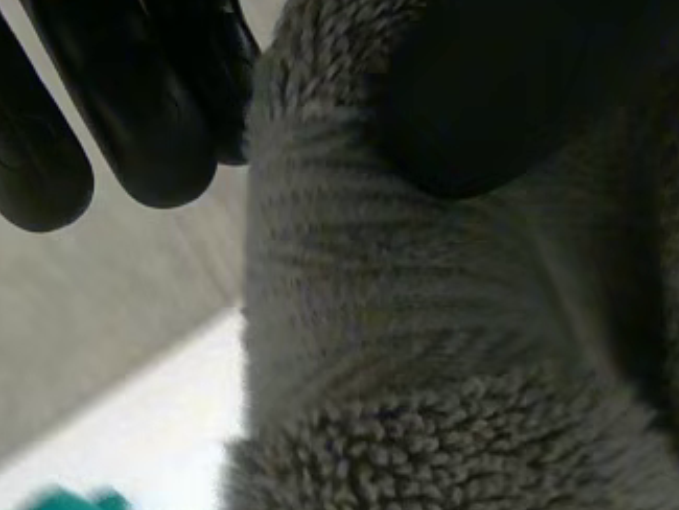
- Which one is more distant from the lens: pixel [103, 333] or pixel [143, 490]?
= pixel [103, 333]
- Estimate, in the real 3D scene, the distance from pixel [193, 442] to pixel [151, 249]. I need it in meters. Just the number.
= 0.204
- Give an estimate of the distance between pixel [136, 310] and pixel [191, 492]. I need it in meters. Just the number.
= 0.239
